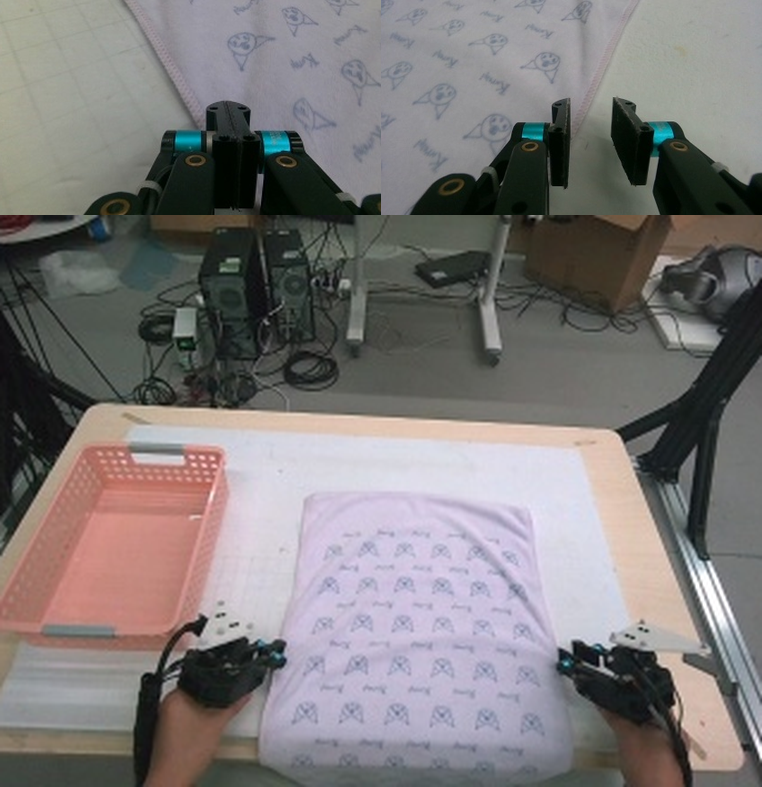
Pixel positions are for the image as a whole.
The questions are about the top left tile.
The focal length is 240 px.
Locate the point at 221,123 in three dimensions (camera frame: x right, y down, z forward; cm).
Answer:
(1.1, 0.6, 8.4)

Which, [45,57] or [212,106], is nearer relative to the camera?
[212,106]

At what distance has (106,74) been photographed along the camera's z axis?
12.7cm

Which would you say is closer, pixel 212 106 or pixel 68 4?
pixel 212 106

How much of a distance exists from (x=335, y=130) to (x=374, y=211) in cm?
8.3

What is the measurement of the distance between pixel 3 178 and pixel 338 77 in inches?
7.05

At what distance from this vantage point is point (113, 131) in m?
0.111

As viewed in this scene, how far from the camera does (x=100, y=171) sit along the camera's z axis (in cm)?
10.2

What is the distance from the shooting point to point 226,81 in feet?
0.442

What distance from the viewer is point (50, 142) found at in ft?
0.346

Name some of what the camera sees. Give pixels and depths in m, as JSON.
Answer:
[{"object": "cloth", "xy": [327, 44], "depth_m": 0.163}]

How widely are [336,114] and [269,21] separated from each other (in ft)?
0.259

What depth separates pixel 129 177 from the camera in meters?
0.102

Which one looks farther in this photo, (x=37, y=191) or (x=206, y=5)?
(x=206, y=5)

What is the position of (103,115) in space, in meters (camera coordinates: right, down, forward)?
(-0.040, 0.004, 0.115)

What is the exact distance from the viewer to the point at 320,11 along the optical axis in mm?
183

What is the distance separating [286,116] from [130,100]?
0.082m

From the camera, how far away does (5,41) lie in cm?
13.1
